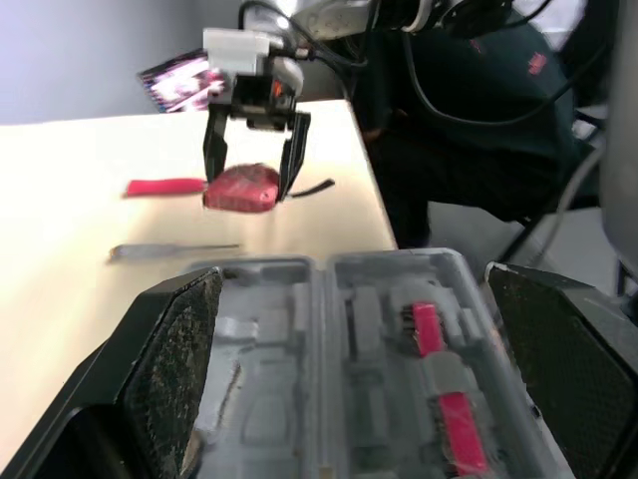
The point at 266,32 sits 0.29 metres from the camera.
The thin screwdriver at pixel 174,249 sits 0.39 metres from the camera.
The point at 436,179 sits 0.90 metres from the camera.
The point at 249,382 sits 0.27 metres from the camera.
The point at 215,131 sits 0.34 metres from the camera.
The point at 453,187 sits 0.90 metres from the camera.
